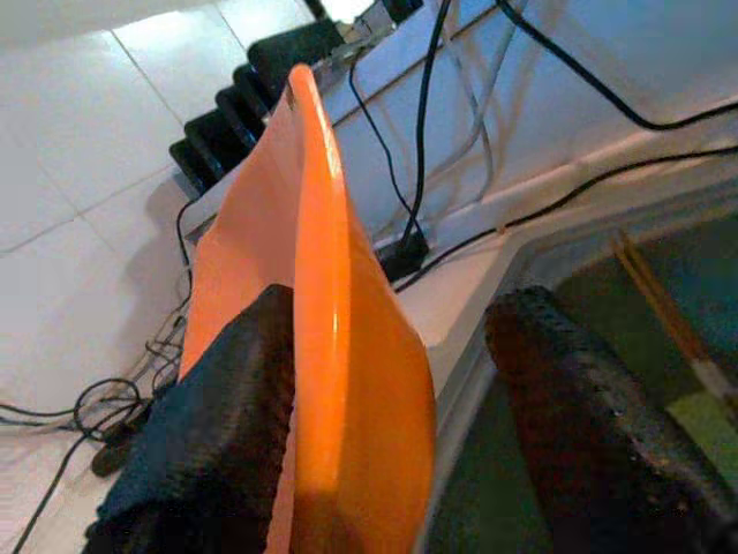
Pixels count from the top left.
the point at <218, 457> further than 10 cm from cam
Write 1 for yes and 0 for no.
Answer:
0
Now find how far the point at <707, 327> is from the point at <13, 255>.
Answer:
That's roughly 86.8 cm.
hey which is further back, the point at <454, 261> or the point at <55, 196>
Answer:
The point at <55, 196> is further.
